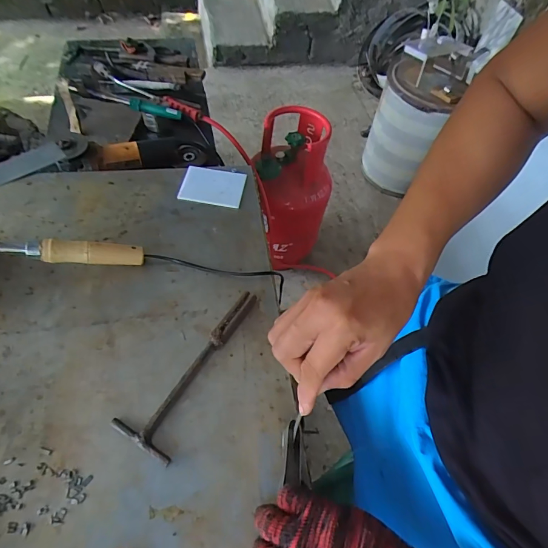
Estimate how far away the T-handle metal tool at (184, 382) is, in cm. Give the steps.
Edge pixels: (248, 291), (158, 460)
Actual size across the view ~ 23.3 cm
Apparent size = sqrt((248 - 158)**2 + (460 - 291)**2) = 191 px
Focal length ~ 370 px
Distance from the camera = focal length * actual size / apparent size = 370 * 23.3 / 191 = 45.1 cm
